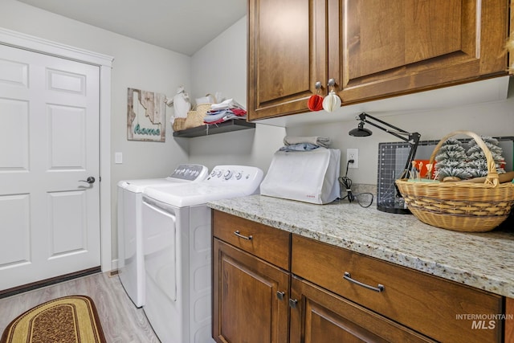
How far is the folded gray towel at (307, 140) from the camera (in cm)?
146.3
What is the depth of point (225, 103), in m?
1.95
